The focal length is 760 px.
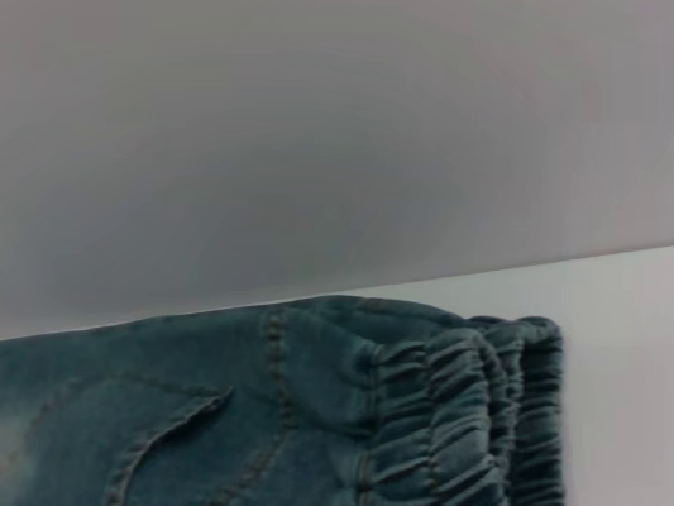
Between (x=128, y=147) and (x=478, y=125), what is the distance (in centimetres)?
17.7

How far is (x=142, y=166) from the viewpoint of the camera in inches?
15.75

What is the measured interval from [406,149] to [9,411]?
23.5 centimetres

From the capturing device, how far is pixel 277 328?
1.104 feet

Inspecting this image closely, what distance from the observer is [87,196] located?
16.50 inches

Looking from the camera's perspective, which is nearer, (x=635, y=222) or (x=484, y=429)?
(x=484, y=429)

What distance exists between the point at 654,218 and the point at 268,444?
0.692 ft

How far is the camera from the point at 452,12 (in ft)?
1.071

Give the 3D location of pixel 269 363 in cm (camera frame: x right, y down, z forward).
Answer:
(-2.9, 4.7, 32.7)

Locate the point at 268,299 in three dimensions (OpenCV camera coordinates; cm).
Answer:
(-3.9, 2.7, 43.9)

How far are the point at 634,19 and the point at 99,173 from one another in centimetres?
26.8

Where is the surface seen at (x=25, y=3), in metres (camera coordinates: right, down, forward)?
(-0.143, -0.115, 0.355)

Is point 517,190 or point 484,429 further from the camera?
point 517,190

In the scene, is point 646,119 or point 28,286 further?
point 28,286

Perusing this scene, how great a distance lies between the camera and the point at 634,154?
0.351 metres

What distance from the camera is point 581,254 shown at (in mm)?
383

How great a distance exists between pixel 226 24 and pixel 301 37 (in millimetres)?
34

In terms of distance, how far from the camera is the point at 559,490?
26.2cm

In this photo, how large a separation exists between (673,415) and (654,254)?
0.310 ft

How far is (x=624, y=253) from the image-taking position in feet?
1.165

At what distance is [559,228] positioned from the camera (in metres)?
0.379
